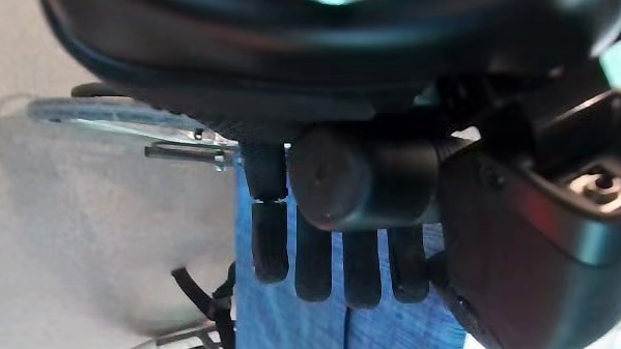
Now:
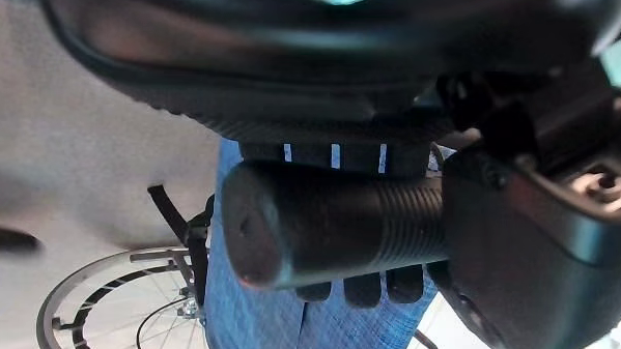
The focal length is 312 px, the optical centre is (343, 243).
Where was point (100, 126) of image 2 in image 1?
[203, 221]
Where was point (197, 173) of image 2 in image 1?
hidden
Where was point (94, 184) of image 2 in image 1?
[200, 267]
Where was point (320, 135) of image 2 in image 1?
on the gripper
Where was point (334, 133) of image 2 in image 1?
on the gripper
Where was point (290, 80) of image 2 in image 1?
on the gripper
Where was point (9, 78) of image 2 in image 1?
[145, 196]
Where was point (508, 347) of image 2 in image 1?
on the gripper
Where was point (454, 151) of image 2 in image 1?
on the gripper
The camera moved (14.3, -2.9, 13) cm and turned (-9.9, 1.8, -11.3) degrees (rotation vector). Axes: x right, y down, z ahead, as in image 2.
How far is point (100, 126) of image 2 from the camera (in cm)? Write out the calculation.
In image 1: (203, 221)
Lens distortion: small
Without the rotation = (203, 221) rotated by (9.9, -1.8, 11.3) degrees = (199, 135)
Disparity in x = 199 - 100 = 99 px
Pixels from centre = 199 - 343 = -144 px
Depth = (focal length * move right - pixels from centre * move ahead) / disparity = (312 * 14.3 - (-144) * 13) / 99 = (4461.6 - (-1872)) / 99 = 6333.6 / 99 = 64.0 cm
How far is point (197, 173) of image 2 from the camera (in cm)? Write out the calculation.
In image 1: hidden, so can't triangulate
Depth by eye ≈ 81.1 cm
